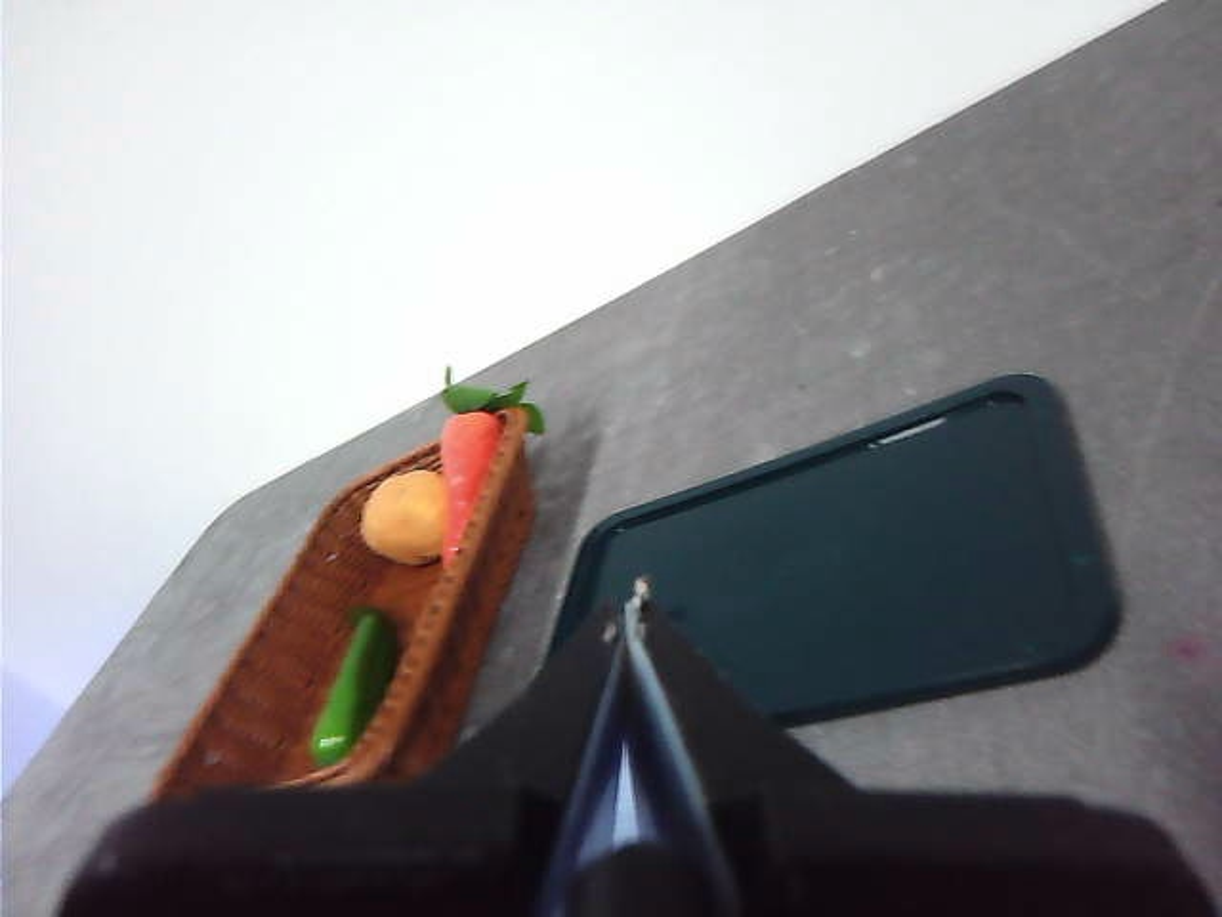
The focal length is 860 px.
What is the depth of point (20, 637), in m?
1.271
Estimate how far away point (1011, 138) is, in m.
0.577
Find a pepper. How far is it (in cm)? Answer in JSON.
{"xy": [371, 658], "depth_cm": 50.2}
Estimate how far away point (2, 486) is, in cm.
105.8
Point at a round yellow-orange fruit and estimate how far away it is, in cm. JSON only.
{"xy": [405, 511], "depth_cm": 55.9}
